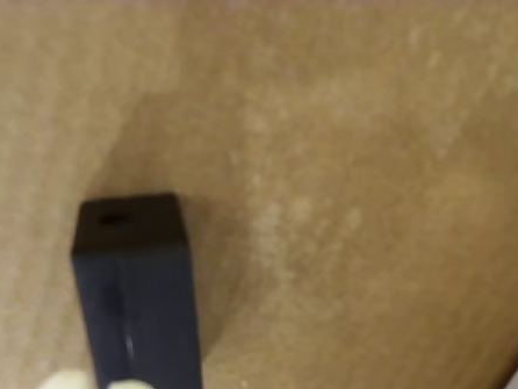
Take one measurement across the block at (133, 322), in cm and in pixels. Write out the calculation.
Real size ~ 1.5 cm
Edge pixels: (87, 327), (196, 316)
Apparent size = sqrt((196 - 87)**2 + (327 - 316)**2) = 110 px
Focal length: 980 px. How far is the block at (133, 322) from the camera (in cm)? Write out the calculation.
Depth = focal length * real size / apparent size = 980 * 1.5 / 110 = 13.4 cm
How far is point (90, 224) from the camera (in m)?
0.137
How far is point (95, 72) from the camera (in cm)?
13.9
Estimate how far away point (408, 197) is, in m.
0.149
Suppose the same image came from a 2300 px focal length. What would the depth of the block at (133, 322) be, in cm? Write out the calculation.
Depth = focal length * real size / apparent size = 2300 * 1.5 / 110 = 31.4 cm
